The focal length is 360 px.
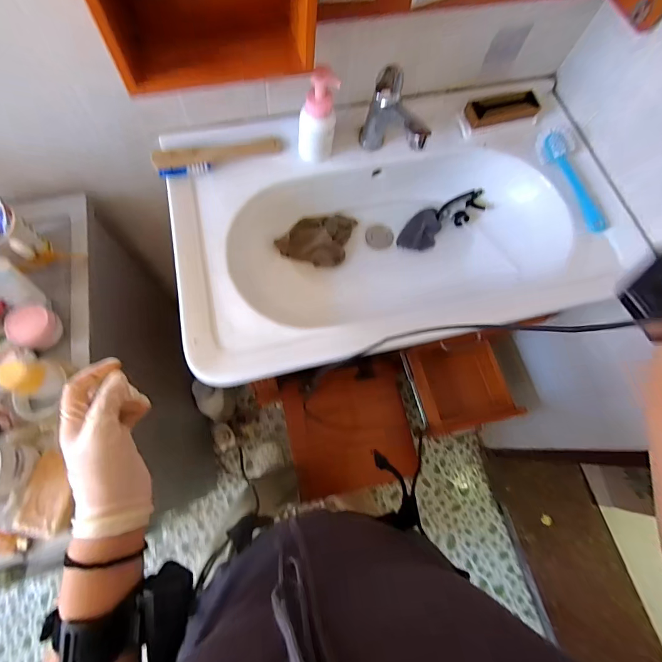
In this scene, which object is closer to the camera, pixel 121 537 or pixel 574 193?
pixel 121 537

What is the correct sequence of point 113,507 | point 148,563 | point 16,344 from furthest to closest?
point 148,563, point 16,344, point 113,507

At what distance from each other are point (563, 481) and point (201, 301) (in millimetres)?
1331

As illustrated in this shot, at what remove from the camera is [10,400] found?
49.8cm

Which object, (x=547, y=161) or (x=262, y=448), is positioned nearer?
(x=547, y=161)

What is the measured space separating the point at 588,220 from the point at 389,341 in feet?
1.522

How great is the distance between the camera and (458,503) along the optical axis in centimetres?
128.8

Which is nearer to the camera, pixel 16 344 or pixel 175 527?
pixel 16 344

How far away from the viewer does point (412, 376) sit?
3.188 feet

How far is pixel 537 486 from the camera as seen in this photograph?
129.9cm

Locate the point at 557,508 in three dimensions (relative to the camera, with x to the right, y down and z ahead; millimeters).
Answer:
(735, 576, 1275)

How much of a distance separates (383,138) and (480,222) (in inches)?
10.45

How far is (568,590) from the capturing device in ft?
3.936

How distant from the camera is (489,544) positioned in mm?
1260

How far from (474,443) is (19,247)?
139.4 centimetres

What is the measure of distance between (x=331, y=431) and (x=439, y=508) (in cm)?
54.2

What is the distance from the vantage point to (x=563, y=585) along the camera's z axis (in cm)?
120.3

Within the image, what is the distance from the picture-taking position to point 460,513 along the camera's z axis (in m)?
1.280

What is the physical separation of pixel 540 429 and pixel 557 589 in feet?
1.836

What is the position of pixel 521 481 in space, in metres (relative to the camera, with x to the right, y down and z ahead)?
(0.638, 0.505, 1.305)

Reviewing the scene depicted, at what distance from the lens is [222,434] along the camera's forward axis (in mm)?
1068

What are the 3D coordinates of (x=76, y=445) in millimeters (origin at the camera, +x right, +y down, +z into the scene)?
(-204, 91, 278)

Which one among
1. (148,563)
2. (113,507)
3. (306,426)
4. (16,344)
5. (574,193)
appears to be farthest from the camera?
(148,563)
